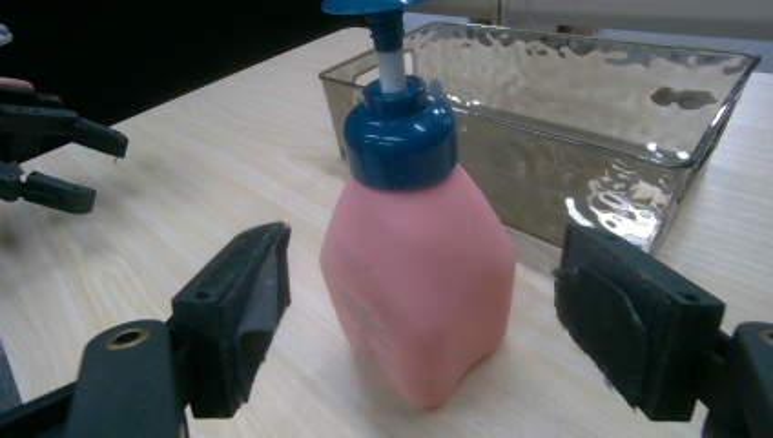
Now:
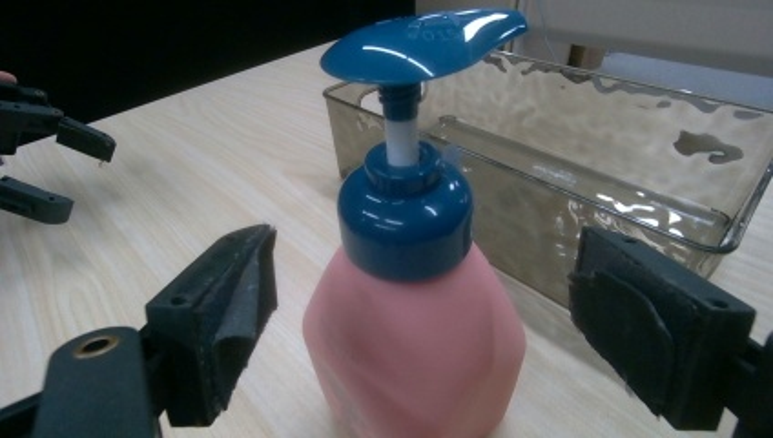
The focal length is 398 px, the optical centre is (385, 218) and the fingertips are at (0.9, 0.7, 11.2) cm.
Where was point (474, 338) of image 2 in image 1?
[467, 242]
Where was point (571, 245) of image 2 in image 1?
[556, 185]
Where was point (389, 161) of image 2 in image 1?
[382, 90]
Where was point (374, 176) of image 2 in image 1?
[371, 103]
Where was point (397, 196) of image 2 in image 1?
[392, 118]
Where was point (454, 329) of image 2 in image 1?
[449, 233]
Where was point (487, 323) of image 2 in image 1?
[478, 231]
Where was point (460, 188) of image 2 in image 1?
[444, 113]
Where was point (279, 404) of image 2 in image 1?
[303, 347]
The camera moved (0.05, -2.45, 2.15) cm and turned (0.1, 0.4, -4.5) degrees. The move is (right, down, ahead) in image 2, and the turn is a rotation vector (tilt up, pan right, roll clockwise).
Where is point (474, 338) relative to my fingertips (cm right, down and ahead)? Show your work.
Same point in image 1: (467, 242)
Lens distortion: small
Corrected for the turn = (467, 242) rotated by (-0.1, -0.4, 4.5) degrees = (462, 249)
Parallax in y = 249 - 338 = -89 px
Pixels from centre = 249 - 218 = 31 px
Depth = (focal length * move down - pixels from centre * move ahead) / parallax = (398 * (-2.45) - 31 * 2.15) / (-89) = (-975.1 - 66.65) / (-89) = -1041.75 / (-89) = 11.7 cm
Right of the camera = (x - centre x) * depth / focal length = (474 - 385) * 11.7 / 398 = 2.6 cm
Down from the camera = (y - centre y) * depth / focal length = (338 - 218) * 11.7 / 398 = 3.5 cm
Offset = (right, down, depth) - fingertips = (2.6, 3.5, 11.7) - (0.9, 0.7, 11.2) = (1.7, 2.8, 0.5) cm
Would closing now pinch that exact spot? no
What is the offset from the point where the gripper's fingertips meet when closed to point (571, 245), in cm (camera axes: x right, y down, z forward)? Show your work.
Same point in image 1: (556, 185)
Lens distortion: small
Corrected for the turn = (556, 185) rotated by (-0.1, -0.4, 4.5) degrees = (555, 199)
Parallax in y = 199 - 245 = -46 px
Pixels from centre = 199 - 218 = -19 px
Depth = (focal length * move down - pixels from centre * move ahead) / parallax = (398 * (-2.45) - (-19) * 2.15) / (-46) = (-975.1 - (-40.85)) / (-46) = -934.25 / (-46) = 20.3 cm
Right of the camera = (x - centre x) * depth / focal length = (571 - 385) * 20.3 / 398 = 9.5 cm
Down from the camera = (y - centre y) * depth / focal length = (245 - 218) * 20.3 / 398 = 1.4 cm
Offset = (right, down, depth) - fingertips = (9.5, 1.4, 20.3) - (0.9, 0.7, 11.2) = (8.6, 0.7, 9.1) cm
Would closing now pinch that exact spot? no
